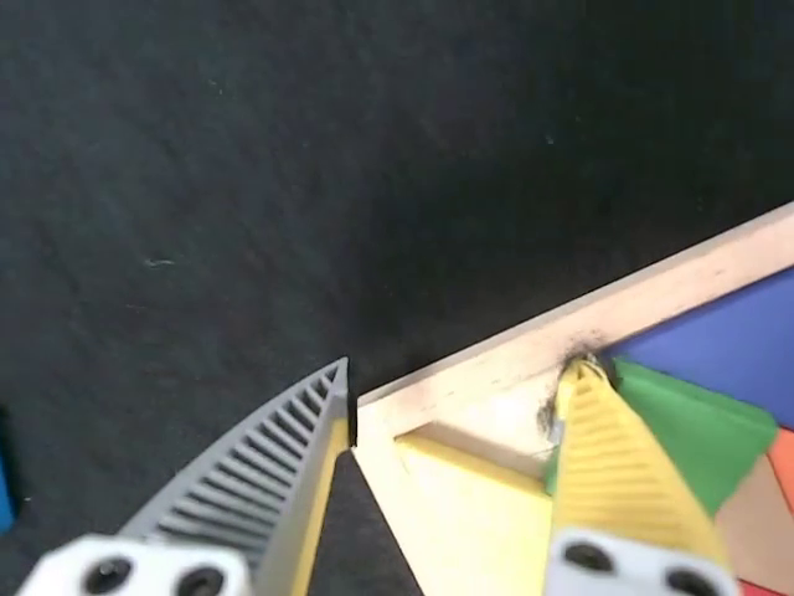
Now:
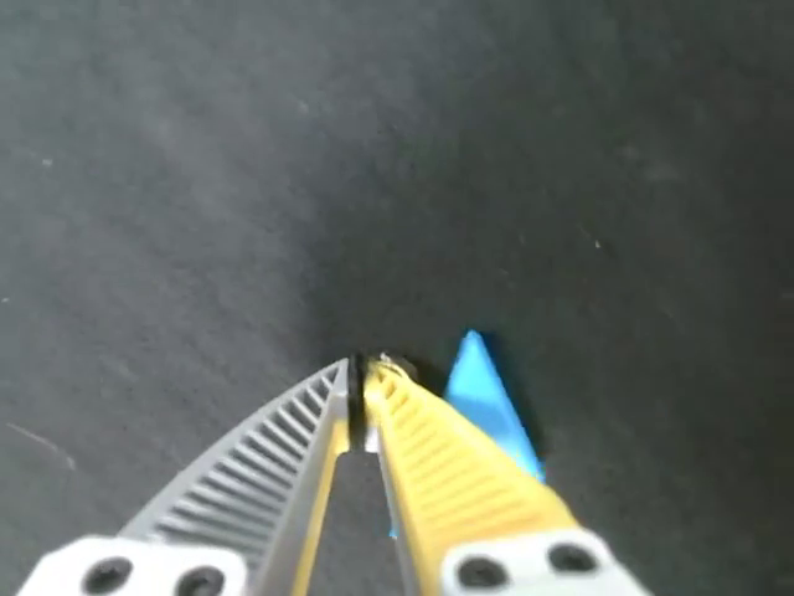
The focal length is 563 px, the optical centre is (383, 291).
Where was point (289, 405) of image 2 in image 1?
on the gripper
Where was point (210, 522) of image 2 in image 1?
on the gripper
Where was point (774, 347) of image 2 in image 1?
hidden
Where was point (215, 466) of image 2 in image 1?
on the gripper
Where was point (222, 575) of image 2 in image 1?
on the gripper
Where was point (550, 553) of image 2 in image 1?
on the gripper
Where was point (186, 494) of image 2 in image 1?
on the gripper
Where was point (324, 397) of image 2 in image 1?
on the gripper
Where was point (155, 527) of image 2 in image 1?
on the gripper
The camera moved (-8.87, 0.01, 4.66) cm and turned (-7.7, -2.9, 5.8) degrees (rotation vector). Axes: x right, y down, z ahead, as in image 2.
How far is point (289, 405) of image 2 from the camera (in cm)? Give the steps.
Same point in image 1: it moves with the camera, so can't triangulate
Depth by eye ≈ 10.6 cm
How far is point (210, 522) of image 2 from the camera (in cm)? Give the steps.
Same point in image 1: it moves with the camera, so can't triangulate
Depth by eye ≈ 8.2 cm
